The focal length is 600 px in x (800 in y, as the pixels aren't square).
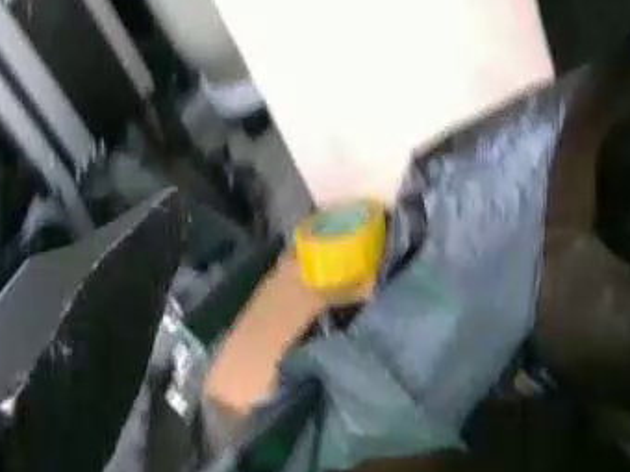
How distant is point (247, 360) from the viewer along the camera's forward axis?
795 mm

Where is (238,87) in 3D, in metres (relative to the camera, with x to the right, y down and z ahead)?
(-0.163, -0.241, 1.319)

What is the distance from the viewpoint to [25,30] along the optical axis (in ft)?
3.455

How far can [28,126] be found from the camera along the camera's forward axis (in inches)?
42.30

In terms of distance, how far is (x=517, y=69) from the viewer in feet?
1.906

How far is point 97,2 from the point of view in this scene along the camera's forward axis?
1.115 metres

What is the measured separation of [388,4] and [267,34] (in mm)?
206

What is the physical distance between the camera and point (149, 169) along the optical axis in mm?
994

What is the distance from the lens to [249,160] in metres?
1.206

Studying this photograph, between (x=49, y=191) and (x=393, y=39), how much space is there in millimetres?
694

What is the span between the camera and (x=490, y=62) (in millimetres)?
598

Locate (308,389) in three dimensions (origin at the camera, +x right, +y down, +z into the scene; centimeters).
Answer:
(-0.2, 4.3, 22.8)

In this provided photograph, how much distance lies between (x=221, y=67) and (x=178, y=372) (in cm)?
103.5

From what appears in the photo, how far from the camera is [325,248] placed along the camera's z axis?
782 mm

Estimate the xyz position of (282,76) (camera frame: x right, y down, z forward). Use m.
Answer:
(-0.043, -0.163, 0.827)
